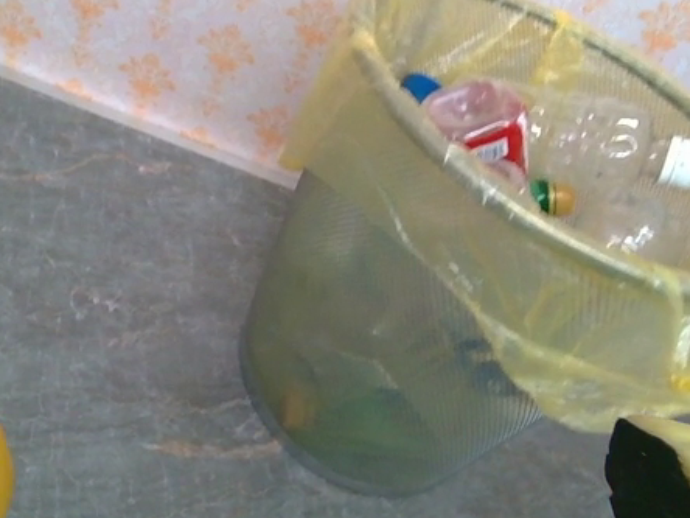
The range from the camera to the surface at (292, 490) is 430mm.
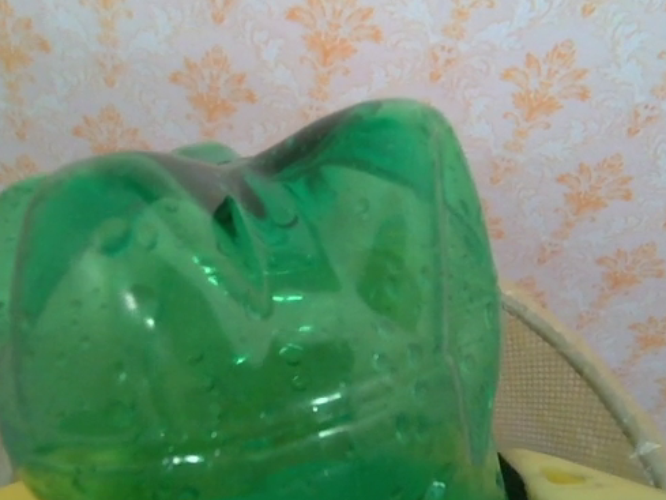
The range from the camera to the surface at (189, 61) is 362mm.
